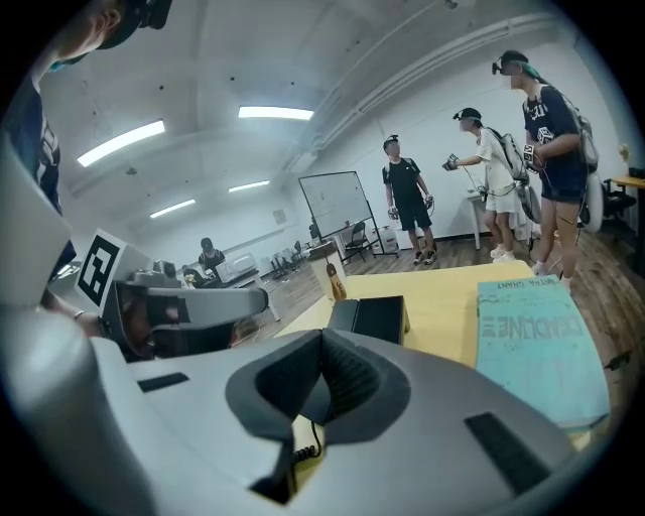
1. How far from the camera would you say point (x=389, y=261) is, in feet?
8.2 ft from the camera.
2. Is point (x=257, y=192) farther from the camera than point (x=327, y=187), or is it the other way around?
Point (x=257, y=192) is deeper.
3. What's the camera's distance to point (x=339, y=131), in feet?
I'd say 9.0 ft.
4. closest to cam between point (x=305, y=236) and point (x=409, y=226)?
It looks like point (x=409, y=226) is nearer.
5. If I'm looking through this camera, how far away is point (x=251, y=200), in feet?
About 15.5 ft.
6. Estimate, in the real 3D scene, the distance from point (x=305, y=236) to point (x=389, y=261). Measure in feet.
11.0 ft or so.
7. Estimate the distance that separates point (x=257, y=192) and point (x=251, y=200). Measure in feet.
They're about 1.1 ft apart.
